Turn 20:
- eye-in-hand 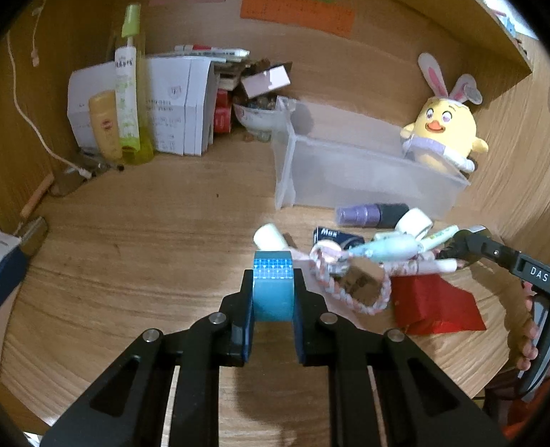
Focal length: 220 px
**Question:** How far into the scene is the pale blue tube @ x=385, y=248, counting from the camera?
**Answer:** 0.162 meters

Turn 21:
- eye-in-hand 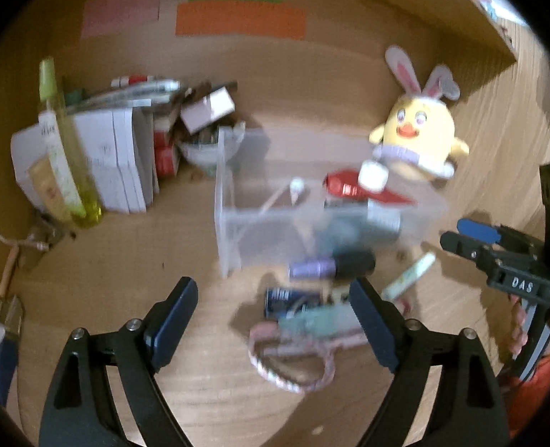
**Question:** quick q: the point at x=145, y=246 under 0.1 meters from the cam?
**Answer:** no

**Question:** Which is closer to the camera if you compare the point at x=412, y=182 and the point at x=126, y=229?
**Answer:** the point at x=126, y=229

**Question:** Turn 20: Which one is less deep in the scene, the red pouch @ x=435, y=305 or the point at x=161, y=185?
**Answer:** the red pouch @ x=435, y=305

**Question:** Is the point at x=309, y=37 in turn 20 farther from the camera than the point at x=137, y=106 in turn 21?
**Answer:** yes

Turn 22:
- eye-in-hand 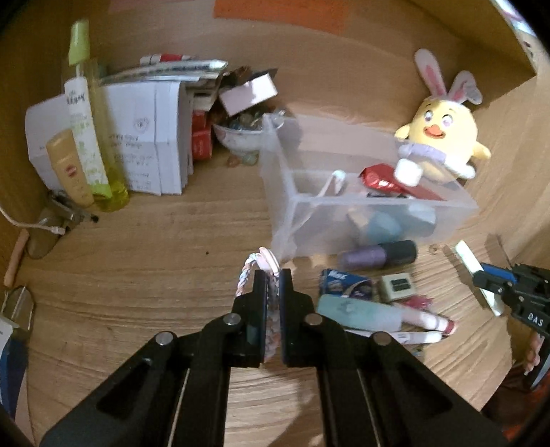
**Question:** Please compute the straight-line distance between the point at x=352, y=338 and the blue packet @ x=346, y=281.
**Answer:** 0.118 meters

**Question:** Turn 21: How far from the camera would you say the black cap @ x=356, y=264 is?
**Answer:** 0.197 meters

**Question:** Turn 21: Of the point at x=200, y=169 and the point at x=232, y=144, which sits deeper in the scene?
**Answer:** the point at x=200, y=169

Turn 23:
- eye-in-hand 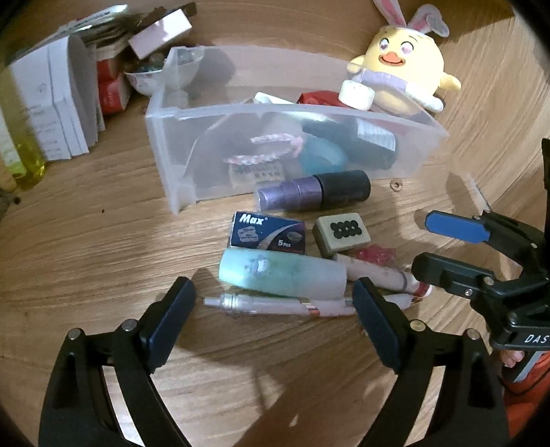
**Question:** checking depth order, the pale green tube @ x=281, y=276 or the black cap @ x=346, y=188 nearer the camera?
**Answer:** the pale green tube

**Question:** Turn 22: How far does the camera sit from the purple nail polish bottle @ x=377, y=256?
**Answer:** 0.188 meters

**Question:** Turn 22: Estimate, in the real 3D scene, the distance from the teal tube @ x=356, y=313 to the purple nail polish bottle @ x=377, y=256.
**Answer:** 0.063 meters

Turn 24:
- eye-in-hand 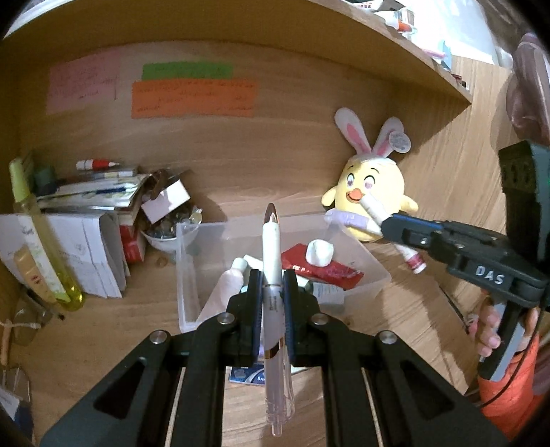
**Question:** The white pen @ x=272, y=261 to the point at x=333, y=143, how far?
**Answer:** 0.392 meters

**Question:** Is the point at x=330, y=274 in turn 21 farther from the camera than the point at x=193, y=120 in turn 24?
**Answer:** no

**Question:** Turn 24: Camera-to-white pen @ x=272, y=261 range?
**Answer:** 0.125 meters

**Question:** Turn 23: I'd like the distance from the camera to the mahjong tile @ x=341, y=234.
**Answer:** 0.139 meters

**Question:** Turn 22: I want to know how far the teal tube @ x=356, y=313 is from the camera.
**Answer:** 0.151 meters

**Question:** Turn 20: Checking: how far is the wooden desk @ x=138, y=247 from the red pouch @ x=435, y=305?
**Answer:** 0.246 meters

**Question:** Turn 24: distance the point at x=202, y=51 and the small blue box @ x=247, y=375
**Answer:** 0.443 meters

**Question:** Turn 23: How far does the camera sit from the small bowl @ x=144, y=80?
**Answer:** 0.178 meters

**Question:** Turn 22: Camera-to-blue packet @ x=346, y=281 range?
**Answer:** 0.182 meters

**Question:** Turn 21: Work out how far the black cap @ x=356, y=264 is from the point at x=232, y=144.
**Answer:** 0.206 meters

